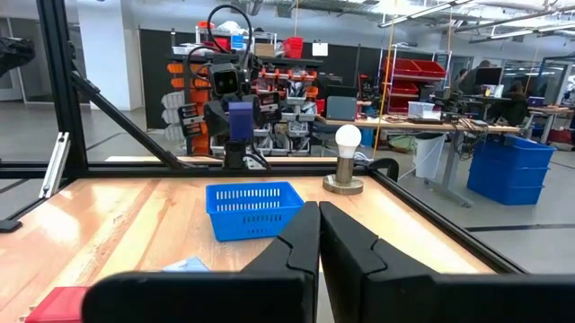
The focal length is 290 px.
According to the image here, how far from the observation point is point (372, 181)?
0.755m

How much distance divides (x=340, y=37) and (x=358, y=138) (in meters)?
4.508

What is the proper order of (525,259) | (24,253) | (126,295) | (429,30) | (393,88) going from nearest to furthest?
(126,295), (24,253), (525,259), (393,88), (429,30)

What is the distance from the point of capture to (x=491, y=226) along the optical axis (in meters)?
2.326

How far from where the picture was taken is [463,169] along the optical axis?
3553 mm

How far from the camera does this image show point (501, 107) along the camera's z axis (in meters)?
3.369

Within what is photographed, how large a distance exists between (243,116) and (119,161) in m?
0.454

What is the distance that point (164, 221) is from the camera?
50.3 cm

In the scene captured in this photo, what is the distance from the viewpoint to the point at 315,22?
460.3 centimetres

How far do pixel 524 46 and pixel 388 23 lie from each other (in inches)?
93.62

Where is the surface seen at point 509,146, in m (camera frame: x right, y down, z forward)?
(2.029, -0.153, 2.657)

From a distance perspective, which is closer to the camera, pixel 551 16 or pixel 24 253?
pixel 24 253

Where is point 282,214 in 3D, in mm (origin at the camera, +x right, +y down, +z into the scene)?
(-10, 81, 458)

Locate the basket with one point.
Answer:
[252,208]

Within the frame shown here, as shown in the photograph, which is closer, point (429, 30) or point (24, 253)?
point (24, 253)

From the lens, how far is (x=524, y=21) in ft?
15.190

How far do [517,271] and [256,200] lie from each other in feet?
1.345

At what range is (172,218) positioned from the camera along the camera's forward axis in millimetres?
512
